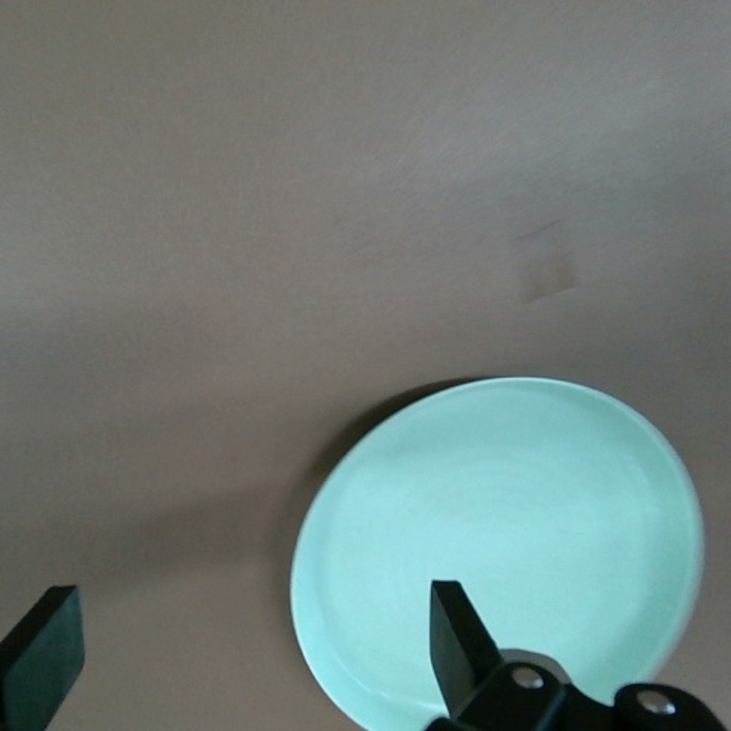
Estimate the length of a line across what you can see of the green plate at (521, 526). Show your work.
Real size ≈ 19.0 cm
Edge pixels: (291, 578), (701, 519)
Size in the image = √((701 − 291)² + (578 − 519)²) = 414 px
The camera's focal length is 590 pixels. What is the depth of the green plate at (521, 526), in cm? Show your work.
Depth = focal length × real size / size in the image = 590 × 19.0 / 414 = 27.1 cm
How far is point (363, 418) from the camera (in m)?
0.256
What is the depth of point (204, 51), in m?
0.222
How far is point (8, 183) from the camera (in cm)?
22.5
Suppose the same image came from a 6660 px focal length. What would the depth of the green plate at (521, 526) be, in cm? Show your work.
Depth = focal length × real size / size in the image = 6660 × 19.0 / 414 = 305.7 cm
